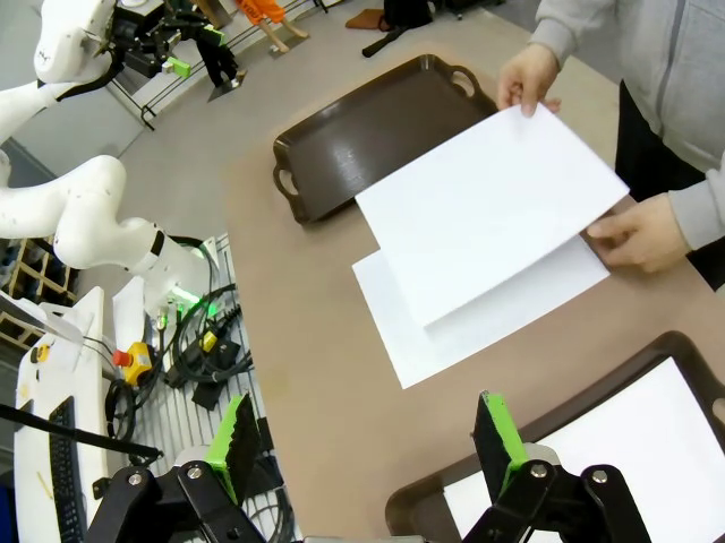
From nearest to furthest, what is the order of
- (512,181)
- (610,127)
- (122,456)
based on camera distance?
(512,181) → (122,456) → (610,127)

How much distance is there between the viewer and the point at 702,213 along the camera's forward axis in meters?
0.30

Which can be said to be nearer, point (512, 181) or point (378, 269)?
point (512, 181)

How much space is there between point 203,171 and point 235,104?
2.453ft

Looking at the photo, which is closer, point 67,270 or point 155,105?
point 67,270

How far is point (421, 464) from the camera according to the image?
43.7 centimetres

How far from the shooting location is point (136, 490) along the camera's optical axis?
8.2cm

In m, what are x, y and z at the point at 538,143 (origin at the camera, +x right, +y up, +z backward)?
(0.211, 0.173, -0.449)

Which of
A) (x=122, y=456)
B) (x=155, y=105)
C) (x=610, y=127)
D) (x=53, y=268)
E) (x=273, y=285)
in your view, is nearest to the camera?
(x=273, y=285)

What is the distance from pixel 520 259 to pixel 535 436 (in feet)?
0.63

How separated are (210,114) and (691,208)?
11.533ft

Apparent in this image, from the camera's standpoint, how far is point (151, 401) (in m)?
0.85

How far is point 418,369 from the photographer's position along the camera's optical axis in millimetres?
494

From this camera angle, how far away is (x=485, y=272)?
0.44 meters

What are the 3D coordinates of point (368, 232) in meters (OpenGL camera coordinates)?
(0.005, 0.080, -0.629)

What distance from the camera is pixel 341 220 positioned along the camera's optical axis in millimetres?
663

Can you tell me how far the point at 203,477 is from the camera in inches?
3.56

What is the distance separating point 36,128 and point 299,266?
4393 mm

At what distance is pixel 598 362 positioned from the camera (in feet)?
1.33

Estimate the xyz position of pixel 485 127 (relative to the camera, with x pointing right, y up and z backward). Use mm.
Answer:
(157, 206, -493)

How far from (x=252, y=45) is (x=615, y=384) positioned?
4328 mm

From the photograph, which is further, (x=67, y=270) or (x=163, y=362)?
(x=67, y=270)

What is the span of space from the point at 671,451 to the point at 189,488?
1.492ft
